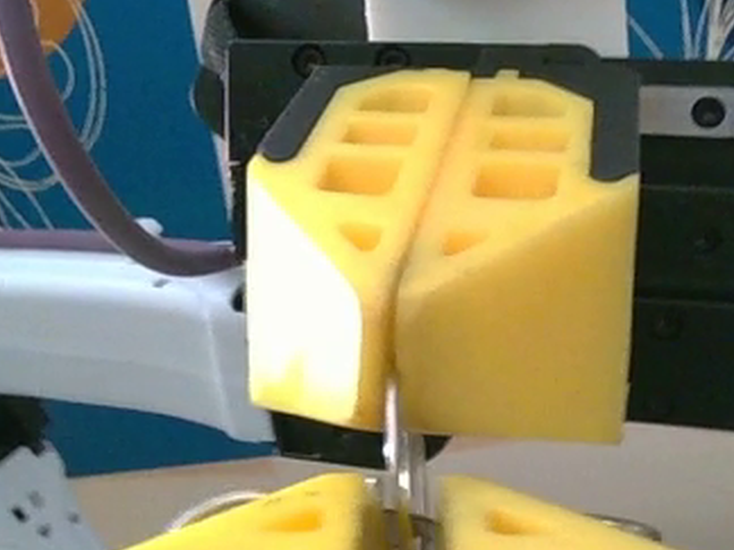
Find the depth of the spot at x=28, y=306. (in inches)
Somewhere near 12.9 in.
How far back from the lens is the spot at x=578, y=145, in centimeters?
Somewhere near 11.6 cm.
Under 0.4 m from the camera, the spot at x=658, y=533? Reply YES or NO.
NO
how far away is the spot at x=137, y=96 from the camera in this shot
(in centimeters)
The camera is 64.0 cm from the spot at x=137, y=96.
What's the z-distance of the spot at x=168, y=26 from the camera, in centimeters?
About 62.0 cm from the camera.
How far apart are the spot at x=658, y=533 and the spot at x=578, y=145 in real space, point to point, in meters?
Best guess: 0.727 m.
